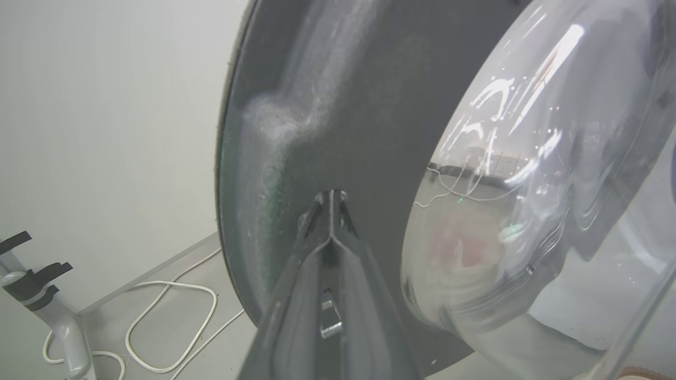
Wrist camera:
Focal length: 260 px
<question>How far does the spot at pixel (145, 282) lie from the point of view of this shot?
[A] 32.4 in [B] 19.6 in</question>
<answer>[A]</answer>
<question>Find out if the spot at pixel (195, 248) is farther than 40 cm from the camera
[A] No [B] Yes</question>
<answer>[B]</answer>
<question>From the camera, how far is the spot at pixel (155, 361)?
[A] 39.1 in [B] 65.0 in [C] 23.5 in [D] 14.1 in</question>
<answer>[C]</answer>
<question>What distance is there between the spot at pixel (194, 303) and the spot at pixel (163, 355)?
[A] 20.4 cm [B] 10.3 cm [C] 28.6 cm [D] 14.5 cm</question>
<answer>[D]</answer>
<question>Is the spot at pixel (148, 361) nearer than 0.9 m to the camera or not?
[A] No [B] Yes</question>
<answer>[B]</answer>
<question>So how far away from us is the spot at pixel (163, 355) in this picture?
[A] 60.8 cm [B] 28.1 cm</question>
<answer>[A]</answer>
